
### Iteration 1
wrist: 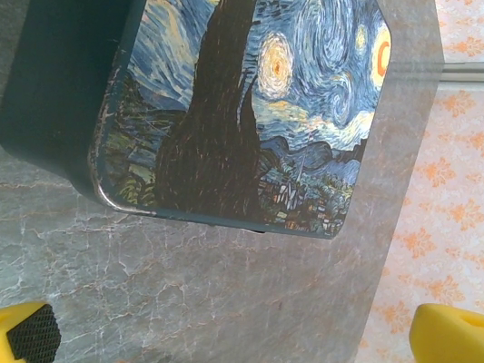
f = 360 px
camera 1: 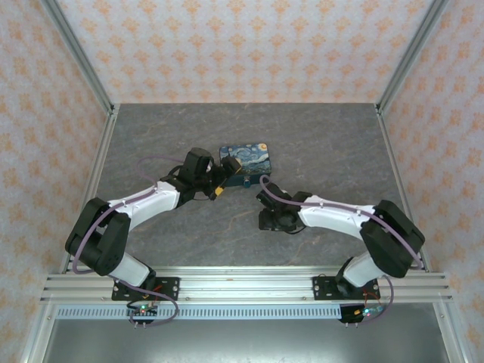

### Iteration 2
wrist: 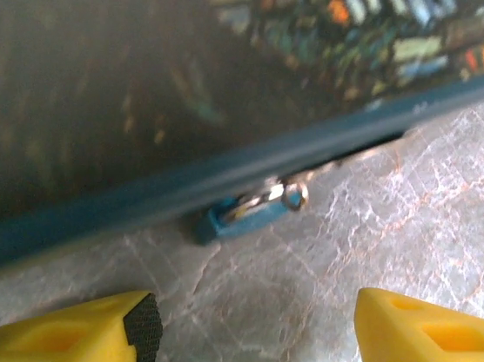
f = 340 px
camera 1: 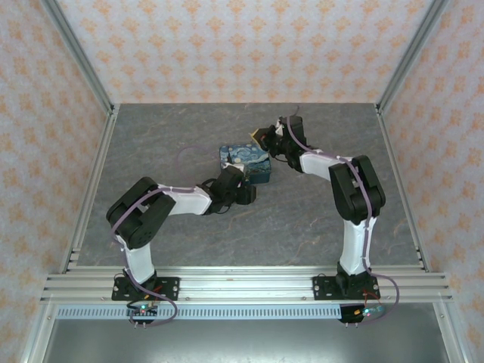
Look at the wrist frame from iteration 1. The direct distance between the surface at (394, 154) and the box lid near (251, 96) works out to 47.7 cm.
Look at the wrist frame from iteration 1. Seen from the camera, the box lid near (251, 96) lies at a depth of 12.4 cm.
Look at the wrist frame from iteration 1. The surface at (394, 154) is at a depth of 54.4 cm.
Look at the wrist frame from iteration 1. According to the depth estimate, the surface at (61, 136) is 9.2 cm from the camera.
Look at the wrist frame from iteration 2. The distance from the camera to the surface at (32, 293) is 8.8 cm.
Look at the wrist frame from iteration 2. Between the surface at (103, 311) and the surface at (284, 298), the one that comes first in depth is the surface at (103, 311).
